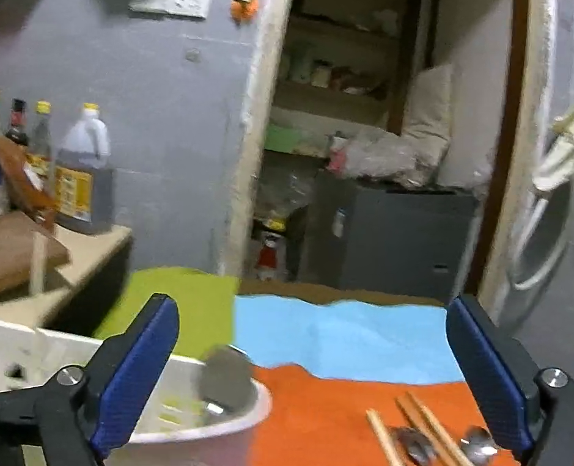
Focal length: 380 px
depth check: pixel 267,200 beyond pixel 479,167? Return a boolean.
true

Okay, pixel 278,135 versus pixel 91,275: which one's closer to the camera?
pixel 91,275

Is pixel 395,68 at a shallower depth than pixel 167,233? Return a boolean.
false

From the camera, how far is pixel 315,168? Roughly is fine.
approx. 2.0m

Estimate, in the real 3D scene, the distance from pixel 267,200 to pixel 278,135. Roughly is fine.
approx. 0.4m

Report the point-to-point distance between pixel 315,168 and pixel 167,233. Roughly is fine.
approx. 1.4m

